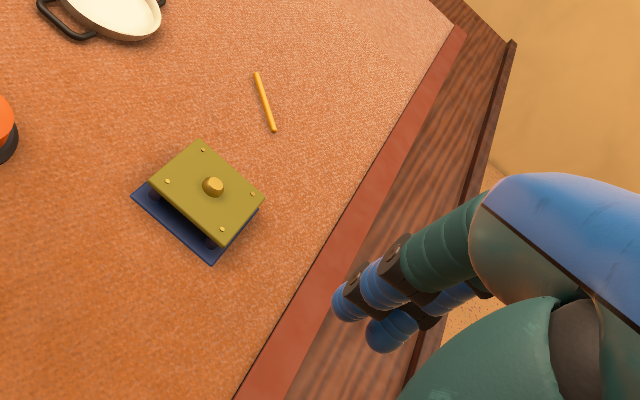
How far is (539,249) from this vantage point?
99 millimetres

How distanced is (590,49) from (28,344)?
341.6cm

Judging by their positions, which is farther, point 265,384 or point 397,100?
point 397,100

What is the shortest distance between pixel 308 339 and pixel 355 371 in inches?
3.58

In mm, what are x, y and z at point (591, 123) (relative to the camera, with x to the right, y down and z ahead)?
(1589, -448, 3510)

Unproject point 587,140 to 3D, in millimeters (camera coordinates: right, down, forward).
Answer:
(1591, -354, 3567)

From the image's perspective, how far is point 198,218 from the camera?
70.9cm

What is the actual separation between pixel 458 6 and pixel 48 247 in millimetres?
1726

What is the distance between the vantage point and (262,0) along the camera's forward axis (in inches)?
46.49

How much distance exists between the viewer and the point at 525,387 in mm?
78

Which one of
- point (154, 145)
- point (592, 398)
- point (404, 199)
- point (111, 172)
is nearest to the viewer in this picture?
point (592, 398)

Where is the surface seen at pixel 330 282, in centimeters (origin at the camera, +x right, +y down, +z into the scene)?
(1.4, 11.3, 82.3)

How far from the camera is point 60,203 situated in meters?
0.647

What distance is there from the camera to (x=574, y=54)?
335.1 centimetres

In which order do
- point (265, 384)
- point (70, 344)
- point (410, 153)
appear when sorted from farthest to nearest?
point (410, 153) → point (265, 384) → point (70, 344)

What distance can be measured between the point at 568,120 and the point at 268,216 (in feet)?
10.360

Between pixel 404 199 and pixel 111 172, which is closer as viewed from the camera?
pixel 111 172

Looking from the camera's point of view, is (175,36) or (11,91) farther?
(175,36)

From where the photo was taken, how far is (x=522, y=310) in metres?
0.086

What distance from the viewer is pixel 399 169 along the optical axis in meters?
1.113

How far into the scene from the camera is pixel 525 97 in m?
3.564

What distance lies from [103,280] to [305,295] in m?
0.262

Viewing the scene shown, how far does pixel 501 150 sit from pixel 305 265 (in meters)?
3.206
